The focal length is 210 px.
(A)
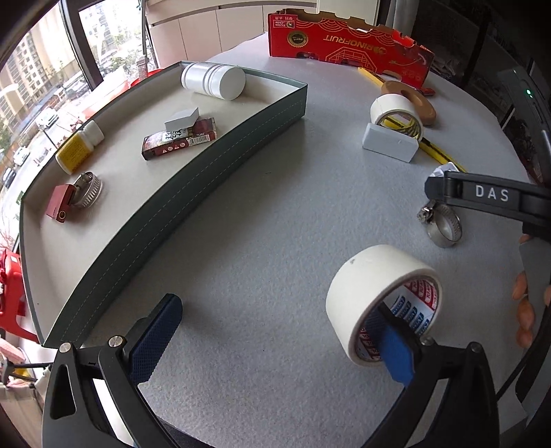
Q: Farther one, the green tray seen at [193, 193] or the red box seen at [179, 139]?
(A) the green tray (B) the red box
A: B
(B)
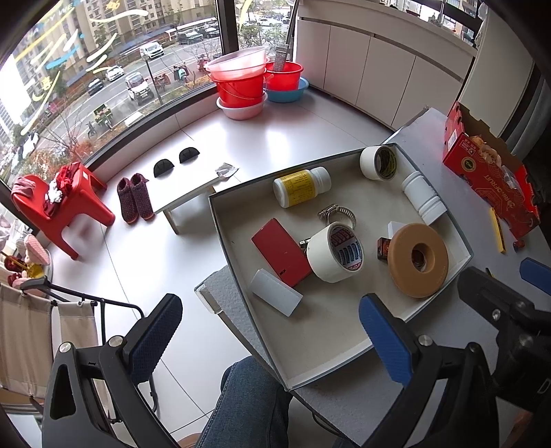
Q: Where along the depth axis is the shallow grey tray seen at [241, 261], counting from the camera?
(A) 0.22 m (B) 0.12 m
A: A
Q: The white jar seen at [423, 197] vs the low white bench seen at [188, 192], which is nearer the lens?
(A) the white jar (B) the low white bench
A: A
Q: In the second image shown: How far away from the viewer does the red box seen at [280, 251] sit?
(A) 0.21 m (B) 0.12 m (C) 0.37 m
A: A
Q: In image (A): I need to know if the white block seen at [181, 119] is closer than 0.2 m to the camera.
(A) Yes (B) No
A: A
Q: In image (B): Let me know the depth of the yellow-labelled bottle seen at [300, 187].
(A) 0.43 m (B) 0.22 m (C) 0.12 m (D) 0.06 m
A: B
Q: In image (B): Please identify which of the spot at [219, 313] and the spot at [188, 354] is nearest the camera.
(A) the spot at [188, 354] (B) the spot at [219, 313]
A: B
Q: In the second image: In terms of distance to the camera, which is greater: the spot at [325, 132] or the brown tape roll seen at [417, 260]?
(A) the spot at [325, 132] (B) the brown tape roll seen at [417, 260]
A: A
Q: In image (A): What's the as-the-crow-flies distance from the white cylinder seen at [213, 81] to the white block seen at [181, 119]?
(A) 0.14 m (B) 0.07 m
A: B
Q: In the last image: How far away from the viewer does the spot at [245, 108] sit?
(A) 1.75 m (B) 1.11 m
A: B
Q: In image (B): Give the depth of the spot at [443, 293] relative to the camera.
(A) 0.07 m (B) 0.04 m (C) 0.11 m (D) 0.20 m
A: D
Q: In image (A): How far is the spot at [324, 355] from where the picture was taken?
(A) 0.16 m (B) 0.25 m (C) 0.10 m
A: C
